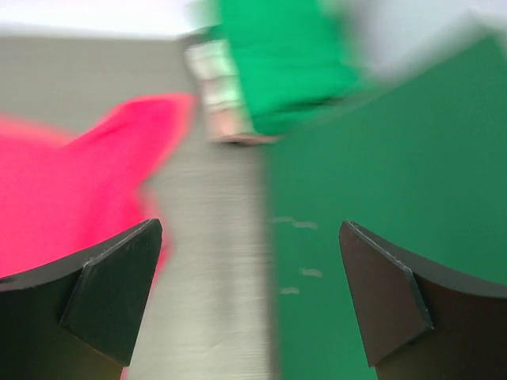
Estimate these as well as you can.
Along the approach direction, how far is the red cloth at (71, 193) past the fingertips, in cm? 18.3 cm or so.
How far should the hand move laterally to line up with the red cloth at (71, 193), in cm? My estimate is 24.8 cm left.
